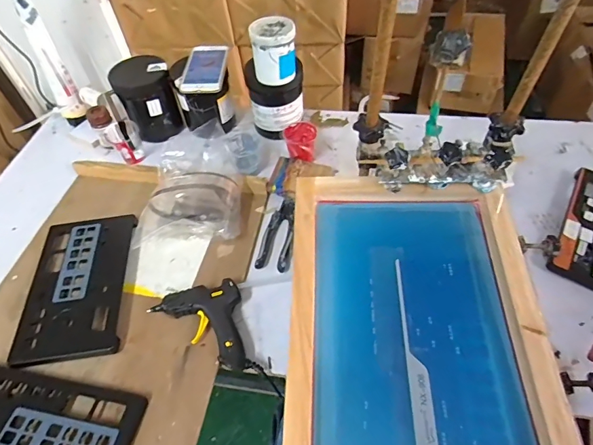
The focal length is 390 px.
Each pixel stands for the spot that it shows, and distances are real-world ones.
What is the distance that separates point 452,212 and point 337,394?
313 mm

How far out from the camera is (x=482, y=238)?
0.552 m

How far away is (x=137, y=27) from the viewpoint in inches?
50.69

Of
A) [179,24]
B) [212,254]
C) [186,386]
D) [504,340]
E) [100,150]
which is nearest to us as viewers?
[504,340]

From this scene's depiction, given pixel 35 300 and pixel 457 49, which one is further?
pixel 35 300

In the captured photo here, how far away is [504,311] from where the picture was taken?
48.7 cm

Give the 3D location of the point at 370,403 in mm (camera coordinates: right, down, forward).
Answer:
(85, 207, 448)

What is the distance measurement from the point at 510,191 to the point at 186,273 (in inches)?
23.90

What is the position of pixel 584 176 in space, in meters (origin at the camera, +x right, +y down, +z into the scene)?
(0.542, -0.087, 0.736)

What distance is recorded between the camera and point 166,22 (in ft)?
4.214

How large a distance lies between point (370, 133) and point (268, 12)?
35.01 inches

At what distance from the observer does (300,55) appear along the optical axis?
1.389 metres

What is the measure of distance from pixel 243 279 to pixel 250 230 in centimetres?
9.9

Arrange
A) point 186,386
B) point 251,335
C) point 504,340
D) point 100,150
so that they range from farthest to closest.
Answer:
point 100,150 > point 251,335 > point 186,386 > point 504,340

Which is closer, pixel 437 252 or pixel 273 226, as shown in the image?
pixel 437 252

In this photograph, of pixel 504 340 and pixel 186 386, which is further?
pixel 186 386

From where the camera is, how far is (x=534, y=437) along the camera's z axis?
0.414 m

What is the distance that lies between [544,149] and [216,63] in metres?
0.684

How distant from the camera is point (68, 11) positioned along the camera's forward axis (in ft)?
4.057

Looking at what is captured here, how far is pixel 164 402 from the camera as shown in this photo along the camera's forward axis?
0.529 meters

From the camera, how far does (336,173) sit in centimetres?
80.7

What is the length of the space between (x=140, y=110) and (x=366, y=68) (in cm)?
119.8

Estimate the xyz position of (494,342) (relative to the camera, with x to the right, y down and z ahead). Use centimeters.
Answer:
(24.1, 14.6, 47.4)
